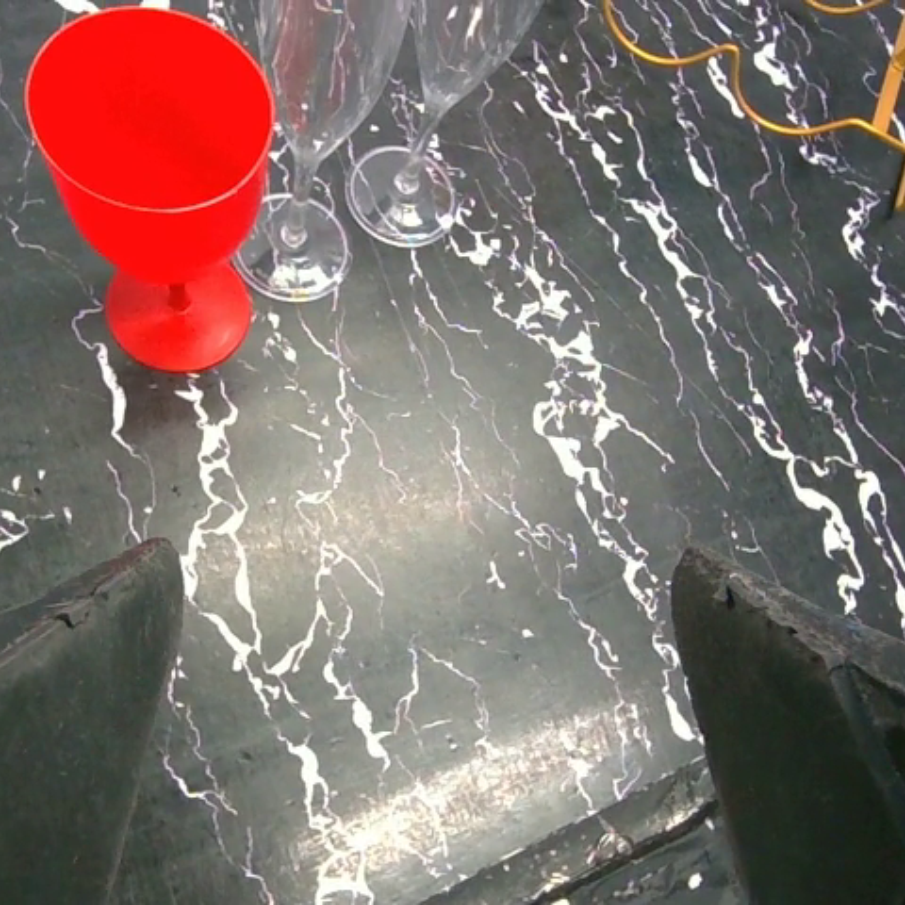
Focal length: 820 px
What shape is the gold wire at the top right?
It bends in a wavy, scalloped curve.
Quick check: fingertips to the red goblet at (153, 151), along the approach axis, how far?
23.7 centimeters
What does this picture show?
A red goblet, two clear stemmed glasses and part of a gold wire object stand on a dark surface with white marble-like veins, with two dark gripper fingers in the foreground.
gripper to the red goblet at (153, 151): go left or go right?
Left
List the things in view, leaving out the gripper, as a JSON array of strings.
["red goblet", "clear stemmed glass", "clear stemmed glass", "gold wavy wire object", "dark marble-patterned surface"]
